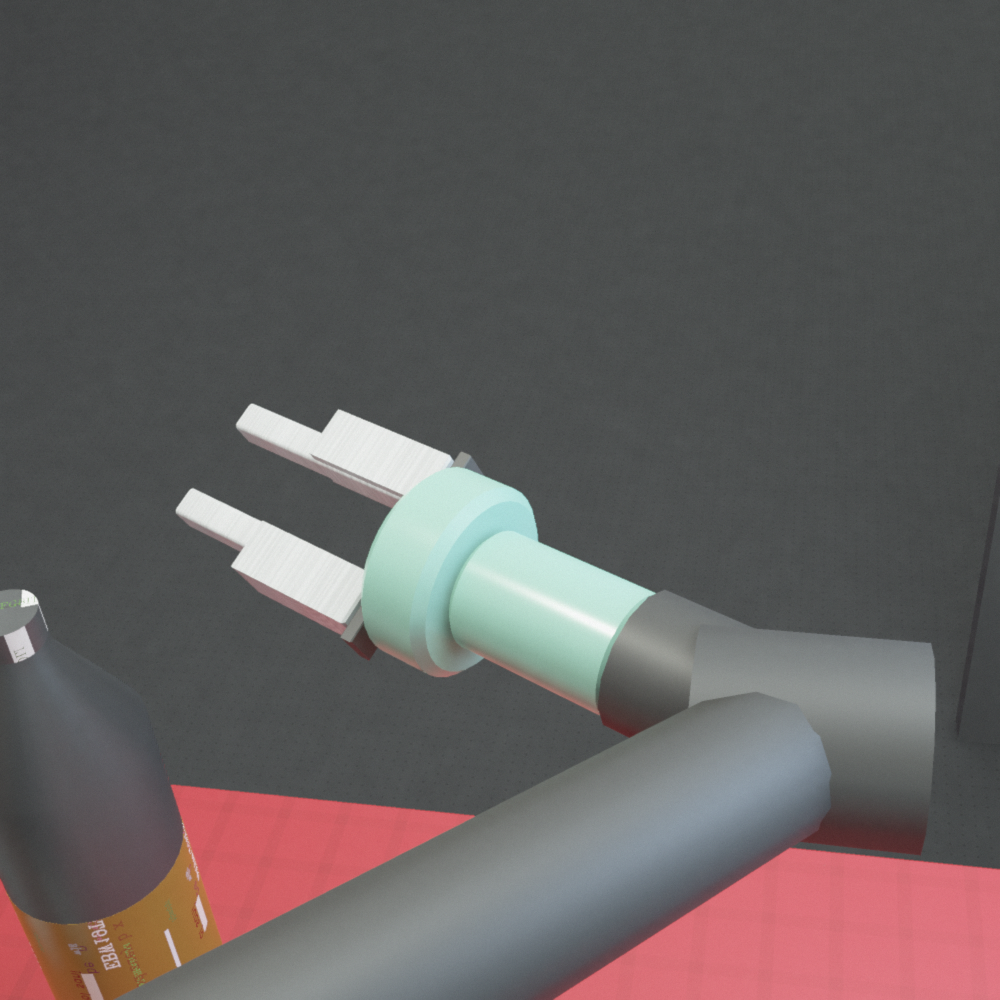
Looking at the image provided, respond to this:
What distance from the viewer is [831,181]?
3.416m

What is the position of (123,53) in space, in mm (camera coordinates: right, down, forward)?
(-1160, -1376, 4456)

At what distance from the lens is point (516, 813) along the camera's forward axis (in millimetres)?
418

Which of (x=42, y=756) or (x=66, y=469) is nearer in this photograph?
(x=42, y=756)

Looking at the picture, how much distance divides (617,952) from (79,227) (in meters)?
3.376

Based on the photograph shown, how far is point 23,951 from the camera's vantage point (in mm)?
849

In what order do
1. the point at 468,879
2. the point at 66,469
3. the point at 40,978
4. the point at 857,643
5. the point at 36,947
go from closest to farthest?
1. the point at 468,879
2. the point at 857,643
3. the point at 36,947
4. the point at 40,978
5. the point at 66,469

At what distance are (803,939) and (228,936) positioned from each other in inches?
13.06

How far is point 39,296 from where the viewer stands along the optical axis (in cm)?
326.5

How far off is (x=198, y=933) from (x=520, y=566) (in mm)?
307

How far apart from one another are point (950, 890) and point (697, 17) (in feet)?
12.749

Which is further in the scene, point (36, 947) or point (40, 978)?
point (40, 978)

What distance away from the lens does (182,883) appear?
0.707 m

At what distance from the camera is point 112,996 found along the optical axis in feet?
2.327

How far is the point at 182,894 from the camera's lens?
708 mm

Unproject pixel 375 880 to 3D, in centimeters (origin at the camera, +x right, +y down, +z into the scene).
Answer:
(-3.4, 10.3, 39.0)

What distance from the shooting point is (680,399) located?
2.750 m

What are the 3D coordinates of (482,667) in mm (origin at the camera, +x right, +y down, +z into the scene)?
(-27, 257, 2221)

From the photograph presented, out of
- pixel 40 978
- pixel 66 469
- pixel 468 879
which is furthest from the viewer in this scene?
pixel 66 469

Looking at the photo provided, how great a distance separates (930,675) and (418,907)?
0.653 ft

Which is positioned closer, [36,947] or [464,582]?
[464,582]

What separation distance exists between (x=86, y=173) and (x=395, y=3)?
4.434 feet

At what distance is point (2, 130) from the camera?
4.046 meters
